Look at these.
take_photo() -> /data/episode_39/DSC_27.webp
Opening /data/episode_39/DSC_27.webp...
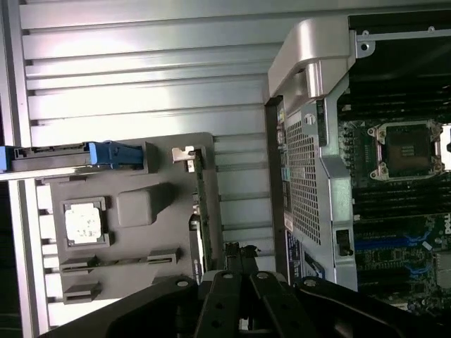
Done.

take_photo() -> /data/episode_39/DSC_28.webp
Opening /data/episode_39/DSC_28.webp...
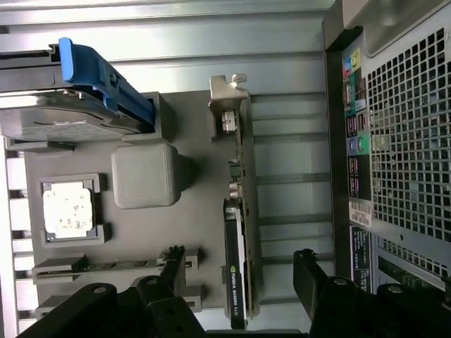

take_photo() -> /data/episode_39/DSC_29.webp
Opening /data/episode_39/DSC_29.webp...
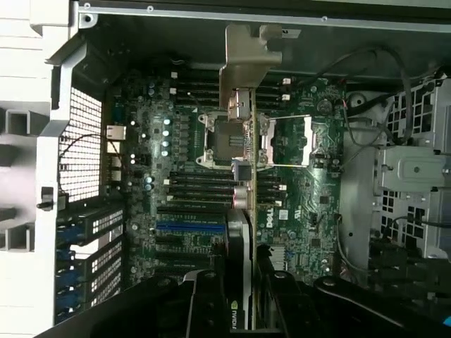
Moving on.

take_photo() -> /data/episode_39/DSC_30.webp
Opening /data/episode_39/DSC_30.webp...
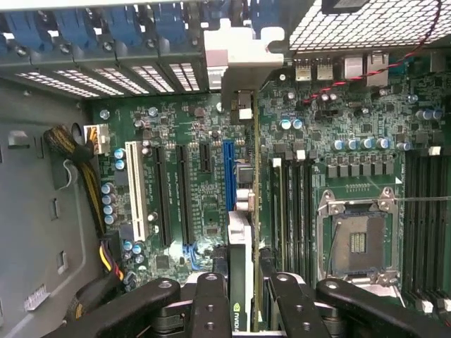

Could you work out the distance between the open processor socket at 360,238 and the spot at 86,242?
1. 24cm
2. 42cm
1
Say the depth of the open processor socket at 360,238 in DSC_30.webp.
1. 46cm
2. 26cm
2
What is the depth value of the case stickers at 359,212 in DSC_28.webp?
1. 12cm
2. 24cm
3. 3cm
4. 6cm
2
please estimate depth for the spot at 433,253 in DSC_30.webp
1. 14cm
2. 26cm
2
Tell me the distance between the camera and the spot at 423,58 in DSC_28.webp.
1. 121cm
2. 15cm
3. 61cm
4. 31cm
2
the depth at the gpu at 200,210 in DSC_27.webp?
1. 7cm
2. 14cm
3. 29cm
3
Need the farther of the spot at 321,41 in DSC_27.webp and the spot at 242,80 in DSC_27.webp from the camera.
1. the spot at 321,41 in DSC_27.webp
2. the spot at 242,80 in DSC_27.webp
2
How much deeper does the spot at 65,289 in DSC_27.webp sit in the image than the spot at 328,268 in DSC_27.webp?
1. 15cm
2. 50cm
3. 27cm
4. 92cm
1
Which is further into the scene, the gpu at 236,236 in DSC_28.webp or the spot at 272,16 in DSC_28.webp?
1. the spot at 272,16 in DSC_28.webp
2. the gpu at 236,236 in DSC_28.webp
1
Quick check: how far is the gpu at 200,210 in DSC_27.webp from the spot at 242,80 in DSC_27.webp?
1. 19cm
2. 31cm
1
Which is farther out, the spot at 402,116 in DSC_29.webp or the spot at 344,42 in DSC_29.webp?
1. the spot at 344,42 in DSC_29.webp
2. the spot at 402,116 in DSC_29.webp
2
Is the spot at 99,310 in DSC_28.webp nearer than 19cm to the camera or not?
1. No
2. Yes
2
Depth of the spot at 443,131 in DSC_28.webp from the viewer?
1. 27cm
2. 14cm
2
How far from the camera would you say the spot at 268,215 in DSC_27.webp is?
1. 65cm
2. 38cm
2
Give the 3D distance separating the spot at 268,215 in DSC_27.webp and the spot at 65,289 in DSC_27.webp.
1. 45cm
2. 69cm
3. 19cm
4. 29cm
4
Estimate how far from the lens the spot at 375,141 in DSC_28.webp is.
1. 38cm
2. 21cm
2
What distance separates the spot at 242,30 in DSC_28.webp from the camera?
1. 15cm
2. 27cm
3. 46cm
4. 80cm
2
